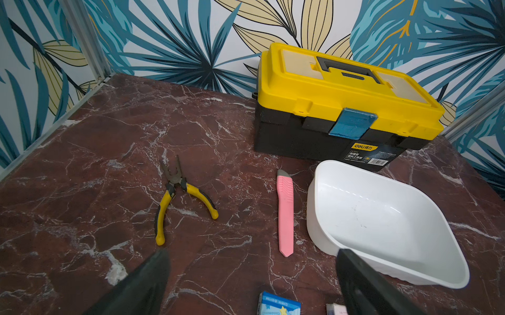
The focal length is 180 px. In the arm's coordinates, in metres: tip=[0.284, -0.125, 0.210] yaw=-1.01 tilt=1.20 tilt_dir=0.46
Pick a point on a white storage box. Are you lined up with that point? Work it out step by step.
White storage box: pixel (317, 218)
Where the gripper would land if lowered straight down: (217, 297)
Gap right in the image: about 0.135 m
Gap up in the image: about 0.087 m
Image right, in the arm's axes = (cos(yaw), sin(yaw)) = (cos(-1.01), sin(-1.01)) = (0.532, -0.847)
Image up, in the arm's axes = (-sin(yaw), cos(yaw)) = (0.847, 0.532)
Move = gap right * image right + gap up * image up = 0.135 * (0.532, -0.847) + 0.087 * (0.847, 0.532) = (0.146, -0.068) m
New position = tip + move = (0.284, -0.125) + (0.146, -0.068) = (0.430, -0.193) m
Length of the move = sqrt(0.146^2 + (-0.068)^2) = 0.161 m
Lined up (within 0.02 m)? 0.161 >= 0.02, so no
